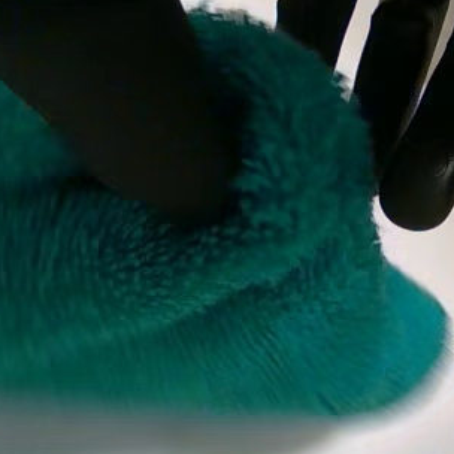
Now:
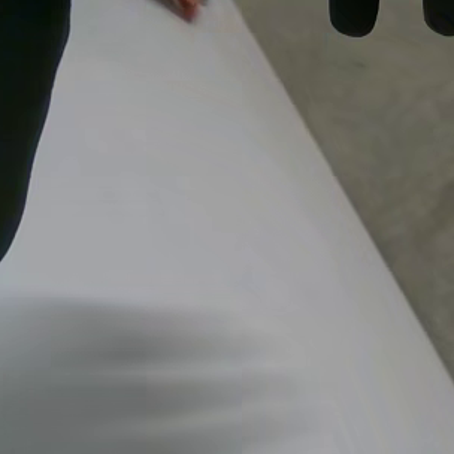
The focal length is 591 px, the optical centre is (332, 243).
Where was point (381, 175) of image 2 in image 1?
out of view
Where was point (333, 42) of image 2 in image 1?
out of view
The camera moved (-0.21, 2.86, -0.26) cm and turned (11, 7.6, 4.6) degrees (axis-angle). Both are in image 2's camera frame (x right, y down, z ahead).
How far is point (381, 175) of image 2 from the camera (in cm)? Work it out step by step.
Same point in image 1: out of view, so can't triangulate
Depth: about 73.6 cm
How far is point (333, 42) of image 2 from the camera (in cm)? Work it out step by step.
Same point in image 1: out of view, so can't triangulate
Depth: about 79.9 cm
